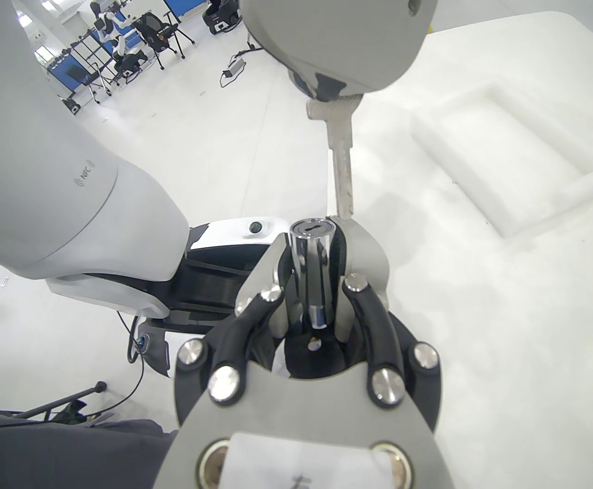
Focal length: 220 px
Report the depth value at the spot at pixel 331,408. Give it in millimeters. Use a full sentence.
Along the camera's viewing axis, the spot at pixel 331,408 is 52 mm out.
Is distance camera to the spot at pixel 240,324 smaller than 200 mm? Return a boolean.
true
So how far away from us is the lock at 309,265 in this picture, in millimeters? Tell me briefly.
The depth of the lock at 309,265 is 103 mm.
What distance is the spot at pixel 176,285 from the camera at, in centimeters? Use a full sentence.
From where the picture was taken, the spot at pixel 176,285 is about 70.8 cm away.
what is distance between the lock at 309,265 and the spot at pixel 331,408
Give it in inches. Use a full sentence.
Measured in 3D, the distance from the lock at 309,265 to the spot at pixel 331,408 is 2.3 in.
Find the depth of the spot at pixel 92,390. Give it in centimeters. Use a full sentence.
The distance from the camera to the spot at pixel 92,390 is 112.7 cm.
